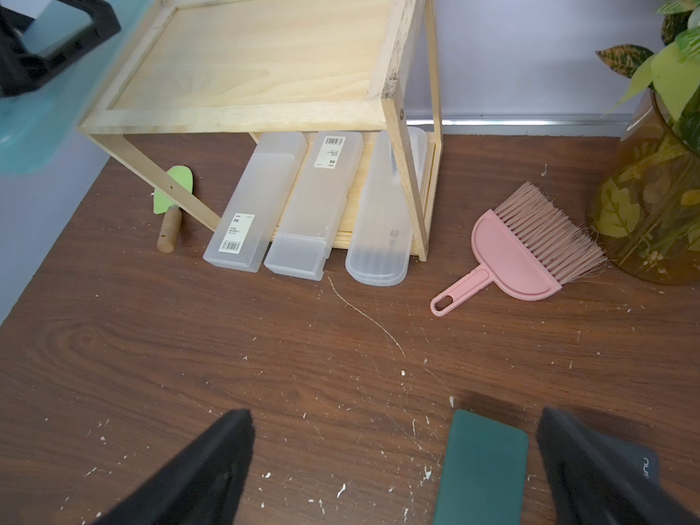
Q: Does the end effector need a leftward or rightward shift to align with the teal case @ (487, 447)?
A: Going by the photo, right.
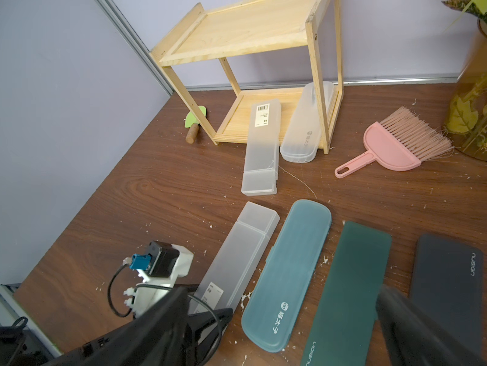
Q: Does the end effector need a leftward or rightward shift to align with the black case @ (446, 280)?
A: Going by the photo, right.
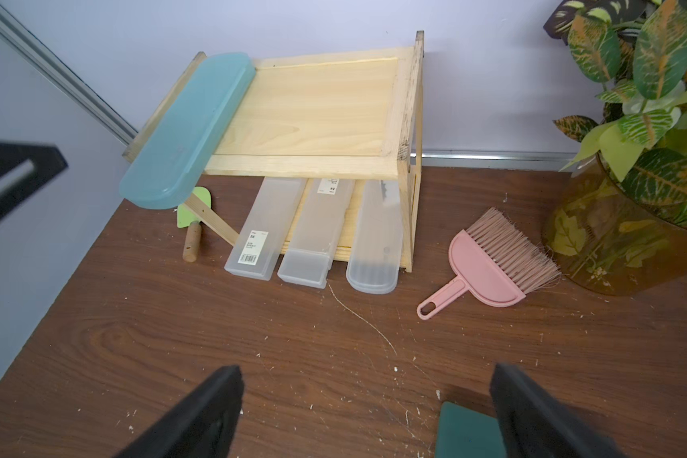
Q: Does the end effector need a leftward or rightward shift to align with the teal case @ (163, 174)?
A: Going by the photo, left.
